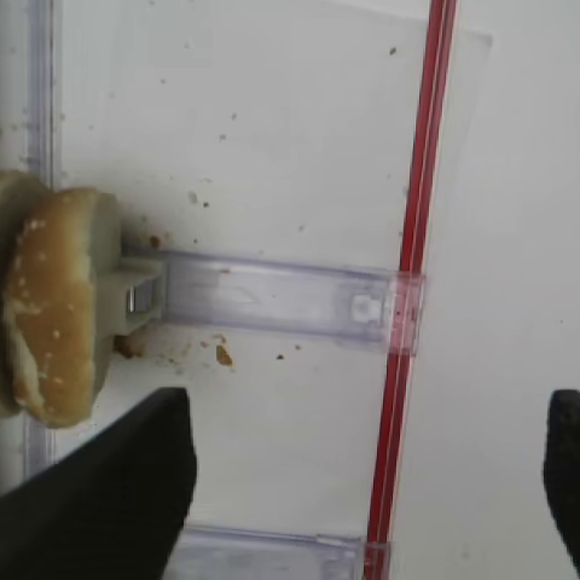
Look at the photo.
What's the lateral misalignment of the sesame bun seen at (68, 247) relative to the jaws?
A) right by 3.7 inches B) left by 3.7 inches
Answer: B
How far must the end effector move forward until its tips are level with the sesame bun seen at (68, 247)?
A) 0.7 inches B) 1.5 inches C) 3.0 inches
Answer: C
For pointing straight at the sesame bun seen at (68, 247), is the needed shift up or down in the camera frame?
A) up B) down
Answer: A
